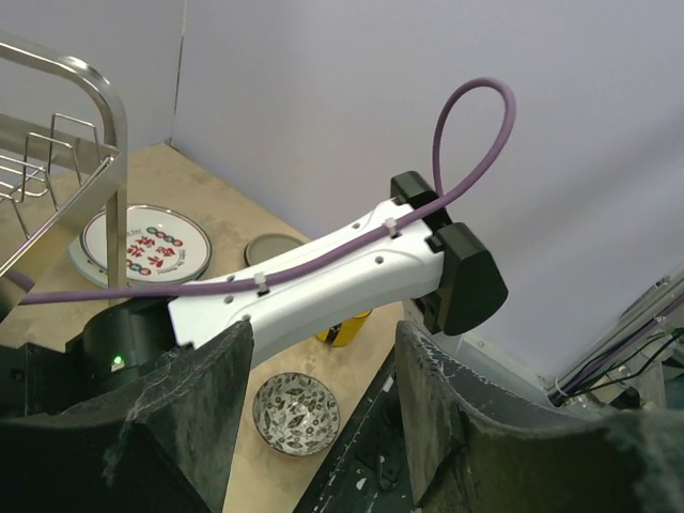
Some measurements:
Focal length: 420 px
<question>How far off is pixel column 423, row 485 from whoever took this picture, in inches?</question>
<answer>Pixel column 423, row 485 sits about 3.9 in away.</answer>
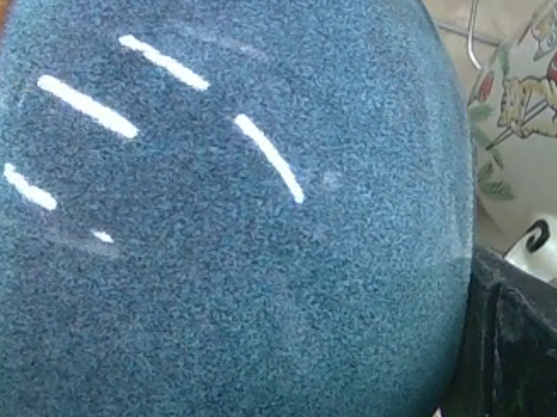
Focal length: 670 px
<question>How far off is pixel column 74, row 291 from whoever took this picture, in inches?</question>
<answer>Pixel column 74, row 291 sits about 3.0 in away.</answer>
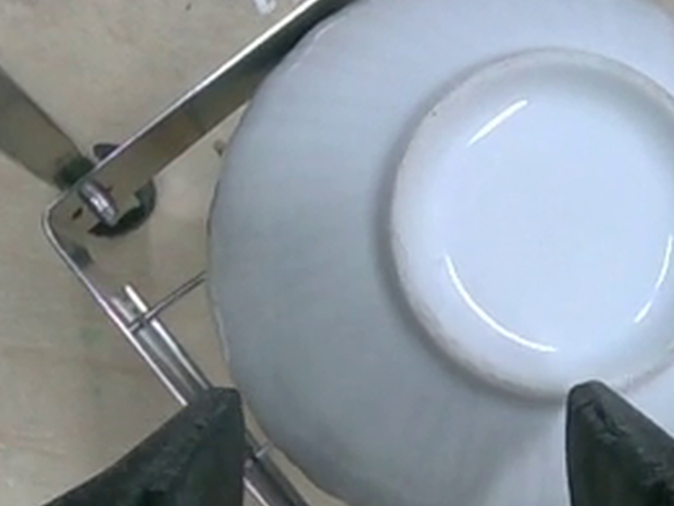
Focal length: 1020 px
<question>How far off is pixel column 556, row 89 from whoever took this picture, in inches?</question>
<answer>Pixel column 556, row 89 sits about 6.2 in away.</answer>
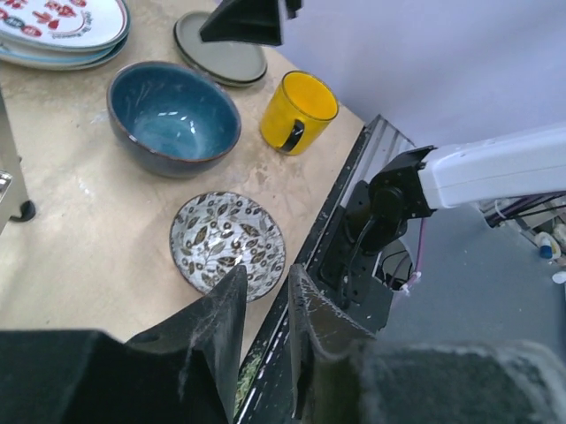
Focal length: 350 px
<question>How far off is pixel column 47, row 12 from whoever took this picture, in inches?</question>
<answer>Pixel column 47, row 12 sits about 15.6 in away.</answer>
